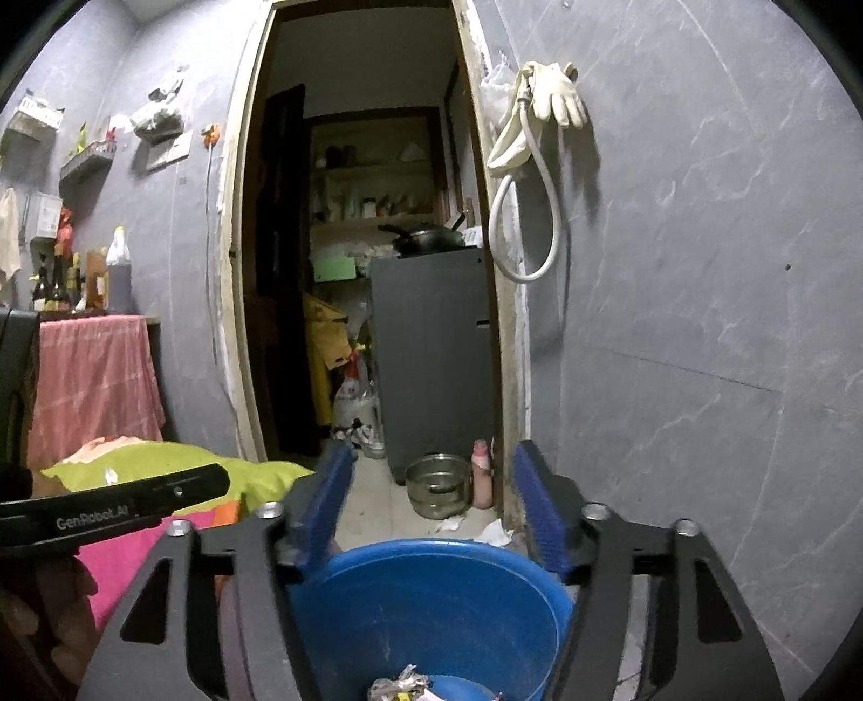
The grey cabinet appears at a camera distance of 1154 mm.
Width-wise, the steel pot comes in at 209 mm.
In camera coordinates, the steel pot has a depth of 979 mm.
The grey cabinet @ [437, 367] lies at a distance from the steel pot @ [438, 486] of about 405 mm.
